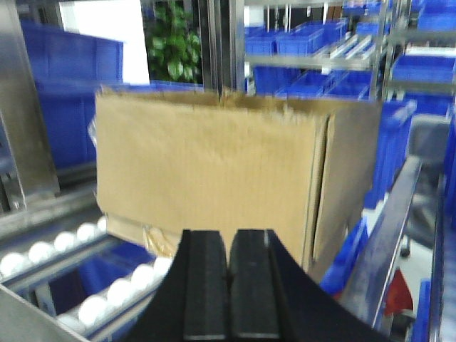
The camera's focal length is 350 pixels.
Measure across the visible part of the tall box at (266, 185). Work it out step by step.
Physical size ≈ 39.2 cm
Edge pixels: (98, 173), (365, 193)
Size in pixels = √((365 - 98)² + (193 - 173)²) = 268 px
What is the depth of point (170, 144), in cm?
40.6
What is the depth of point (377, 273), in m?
0.41
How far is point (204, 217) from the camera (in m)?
0.40
